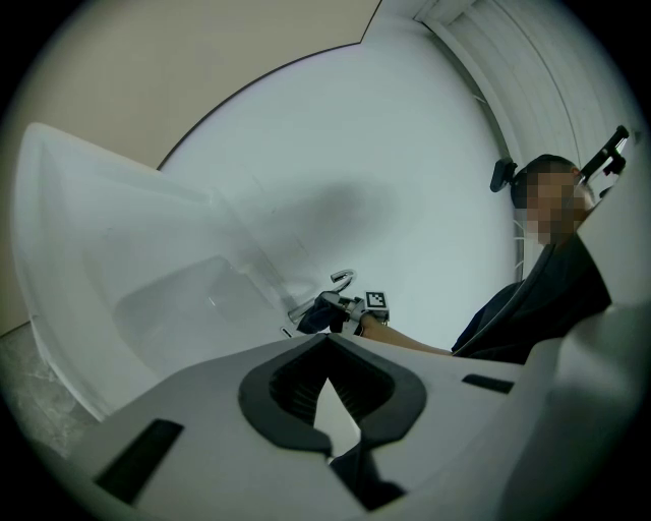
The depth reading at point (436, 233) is 65.3 cm.
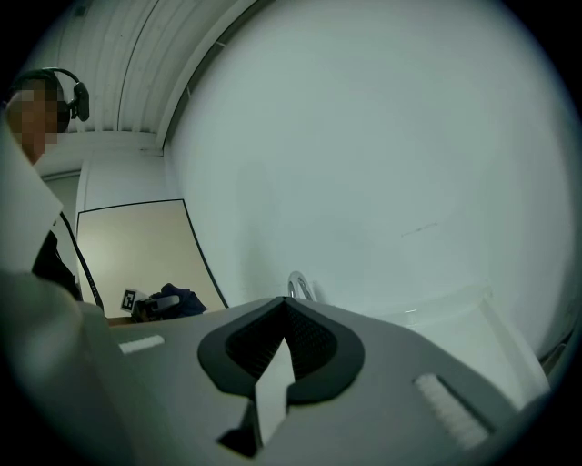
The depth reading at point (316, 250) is 44.0 cm.
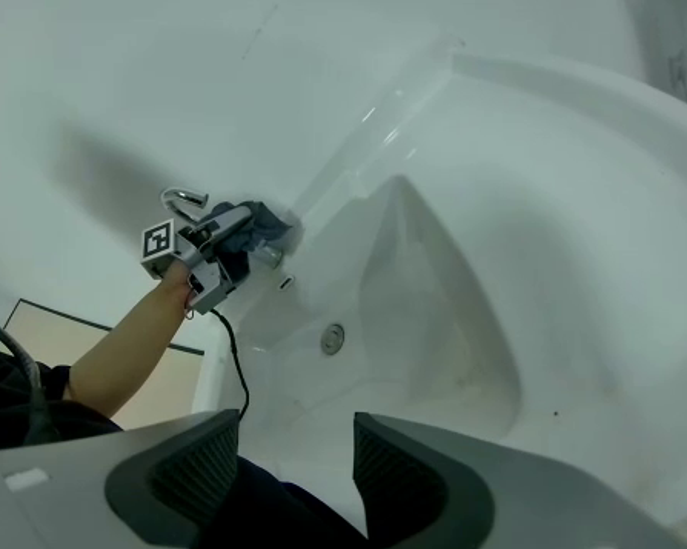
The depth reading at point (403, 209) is 35.0 cm.
